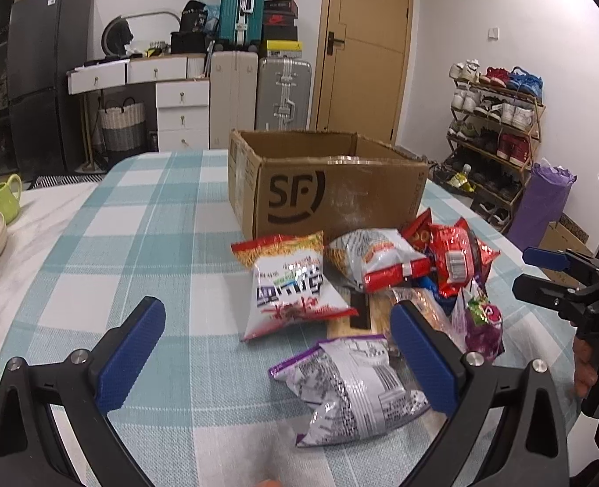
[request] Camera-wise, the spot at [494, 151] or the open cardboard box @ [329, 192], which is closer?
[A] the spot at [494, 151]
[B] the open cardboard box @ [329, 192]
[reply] B
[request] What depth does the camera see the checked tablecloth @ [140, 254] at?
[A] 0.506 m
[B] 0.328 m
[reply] B
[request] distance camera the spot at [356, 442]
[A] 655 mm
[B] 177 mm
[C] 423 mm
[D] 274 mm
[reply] B
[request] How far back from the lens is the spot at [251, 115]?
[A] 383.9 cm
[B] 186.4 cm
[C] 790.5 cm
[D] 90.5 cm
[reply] B
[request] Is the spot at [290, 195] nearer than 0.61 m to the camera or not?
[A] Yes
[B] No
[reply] A
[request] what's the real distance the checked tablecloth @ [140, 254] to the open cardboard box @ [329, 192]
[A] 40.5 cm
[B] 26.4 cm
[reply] B
